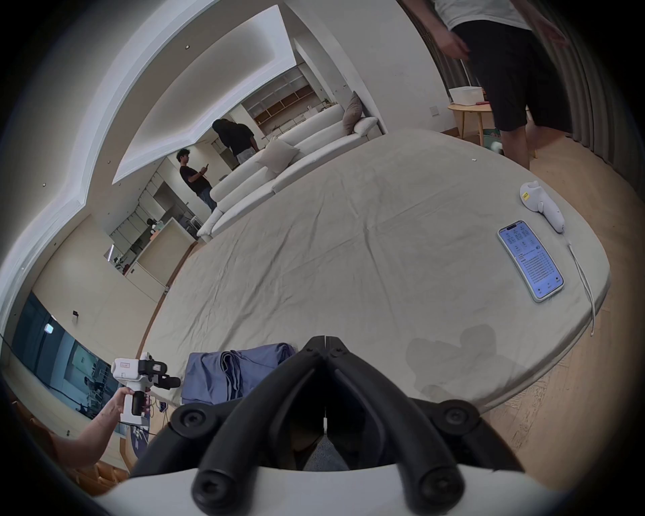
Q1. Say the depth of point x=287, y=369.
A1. It's roughly 78 millimetres from the lens.

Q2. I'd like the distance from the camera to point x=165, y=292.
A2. Roughly 2931 millimetres from the viewpoint.

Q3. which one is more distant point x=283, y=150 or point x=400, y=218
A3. Farther: point x=283, y=150

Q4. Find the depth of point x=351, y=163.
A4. 815 millimetres.

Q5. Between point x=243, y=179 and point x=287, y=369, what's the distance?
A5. Around 2902 millimetres, point to point.

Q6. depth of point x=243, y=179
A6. Point x=243, y=179 sits about 2470 millimetres away.

